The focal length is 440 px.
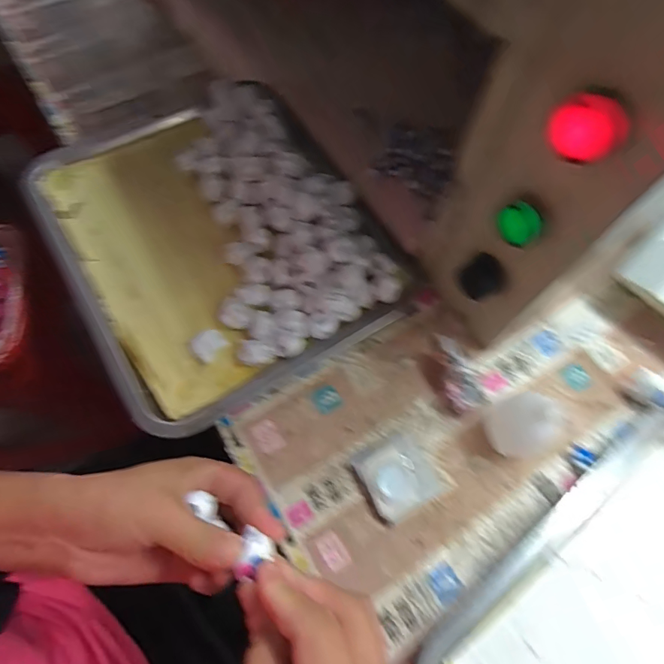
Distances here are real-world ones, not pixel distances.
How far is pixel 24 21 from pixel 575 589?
83.7 cm

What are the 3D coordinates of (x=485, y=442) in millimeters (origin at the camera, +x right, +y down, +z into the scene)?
(122, 88, 349)

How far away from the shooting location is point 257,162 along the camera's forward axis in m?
0.42

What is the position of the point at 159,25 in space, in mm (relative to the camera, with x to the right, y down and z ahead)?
(-229, -407, 583)

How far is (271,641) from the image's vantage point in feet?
0.68

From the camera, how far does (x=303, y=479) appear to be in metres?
0.34

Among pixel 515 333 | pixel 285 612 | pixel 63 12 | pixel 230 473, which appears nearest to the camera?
pixel 285 612

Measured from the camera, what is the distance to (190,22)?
0.57 meters

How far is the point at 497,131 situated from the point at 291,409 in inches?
9.47

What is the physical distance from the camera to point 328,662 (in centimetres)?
18.1

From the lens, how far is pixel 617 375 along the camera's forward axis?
1.234 ft

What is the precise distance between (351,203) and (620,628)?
392mm

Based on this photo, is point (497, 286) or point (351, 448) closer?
point (497, 286)

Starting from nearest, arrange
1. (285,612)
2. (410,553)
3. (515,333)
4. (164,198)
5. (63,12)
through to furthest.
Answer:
(285,612), (410,553), (515,333), (164,198), (63,12)

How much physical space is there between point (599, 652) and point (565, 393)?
0.600 feet

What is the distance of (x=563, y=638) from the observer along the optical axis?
30.4 centimetres

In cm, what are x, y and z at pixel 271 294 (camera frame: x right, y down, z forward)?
(-5.2, -3.2, 37.7)

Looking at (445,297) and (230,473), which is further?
(445,297)

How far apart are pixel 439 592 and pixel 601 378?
0.721ft

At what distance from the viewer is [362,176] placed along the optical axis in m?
0.45

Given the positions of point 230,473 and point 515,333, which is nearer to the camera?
point 230,473

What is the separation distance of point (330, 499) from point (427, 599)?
9.4 centimetres

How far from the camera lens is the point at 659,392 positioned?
0.35 meters
